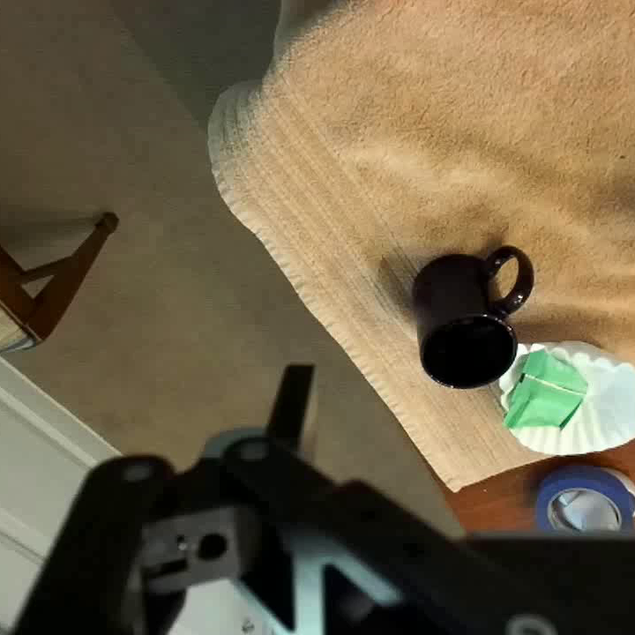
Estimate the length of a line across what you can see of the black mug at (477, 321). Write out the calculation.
Physical span ≈ 11.6 cm
Edge pixels: (467, 255), (487, 383)
Span in the image = √((487 - 467)² + (383 - 255)²) = 130 px
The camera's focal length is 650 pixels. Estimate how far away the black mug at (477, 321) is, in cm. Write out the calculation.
Distance = focal length · physical span / span in the image = 650 · 11.6 / 130 = 58.0 cm
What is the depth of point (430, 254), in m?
0.591
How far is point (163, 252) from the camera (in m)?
1.530
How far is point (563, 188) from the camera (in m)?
0.552
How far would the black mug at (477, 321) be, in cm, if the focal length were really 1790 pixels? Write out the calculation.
Distance = focal length · physical span / span in the image = 1790 · 11.6 / 130 = 159.7 cm
